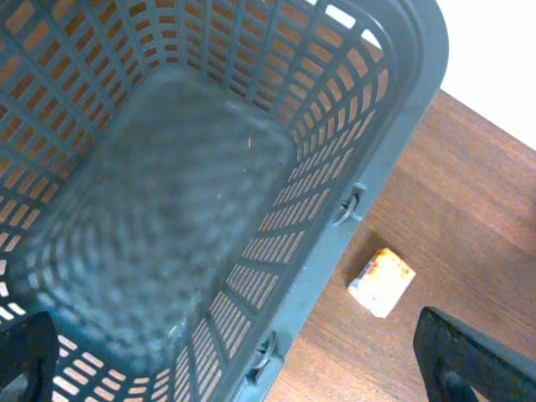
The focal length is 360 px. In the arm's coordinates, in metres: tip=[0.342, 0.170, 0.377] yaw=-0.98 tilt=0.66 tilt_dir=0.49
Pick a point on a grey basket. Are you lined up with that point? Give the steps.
Grey basket: pixel (405, 67)
Going straight down, the gripper lands at: (214, 287)
Offset right in the picture ≈ 0.121 m
Offset up in the picture ≈ 0.151 m
Picture right, in the arm's axes = (cos(yaw), sin(yaw)) = (cos(-0.98), sin(-0.98)) = (0.557, -0.830)
Picture up, in the arm's axes = (-sin(yaw), cos(yaw)) = (0.830, 0.557)
Move = offset right × picture right + offset up × picture up = 0.121 × (0.557, -0.830) + 0.151 × (0.830, 0.557) = (0.193, -0.016) m
New position = tip + move = (0.342, 0.170) + (0.193, -0.016) = (0.535, 0.154) m
Distance to move = √(0.193² + (-0.016)²) = 0.194 m
Lined up (within 0.02 m)? 0.194 ≥ 0.02, so no
